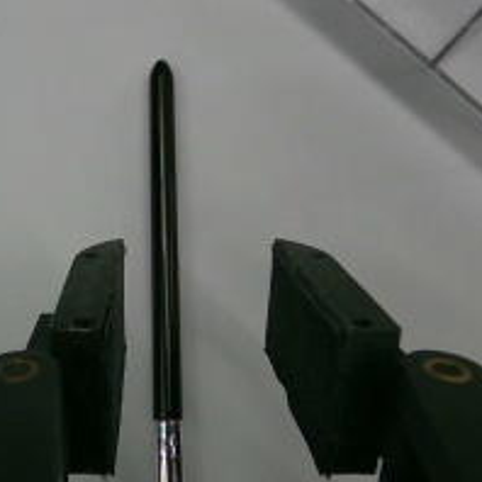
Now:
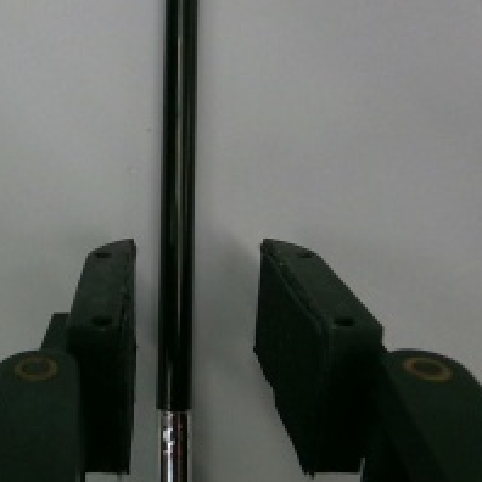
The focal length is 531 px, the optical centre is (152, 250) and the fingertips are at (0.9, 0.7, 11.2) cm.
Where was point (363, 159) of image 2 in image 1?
[317, 213]
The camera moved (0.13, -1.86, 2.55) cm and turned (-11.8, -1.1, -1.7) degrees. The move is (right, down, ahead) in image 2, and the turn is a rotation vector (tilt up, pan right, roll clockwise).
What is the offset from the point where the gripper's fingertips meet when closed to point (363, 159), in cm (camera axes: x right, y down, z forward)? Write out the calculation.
Match in image 1: (317, 213)
Lens distortion: small
Without the rotation = (317, 213) rotated by (11.8, 1.1, 1.7) degrees = (337, 105)
Disparity in y = 105 - 159 = -54 px
Pixels from centre = 105 - 250 = -145 px
Depth = (focal length × move down - pixels from centre × move ahead) / disparity = (531 × (-1.86) - (-145) × 2.55) / (-54) = (-987.66 - (-369.75)) / (-54) = -617.91 / (-54) = 11.4 cm
Right of the camera = (x - centre x) × depth / focal length = (363 - 152) × 11.4 / 531 = 4.5 cm
Down from the camera = (y - centre y) × depth / focal length = (159 - 250) × 11.4 / 531 = -2.0 cm
Offset = (right, down, depth) - fingertips = (4.5, -2.0, 11.4) - (0.9, 0.7, 11.2) = (3.6, -2.7, 0.2) cm
Between the fingers? no
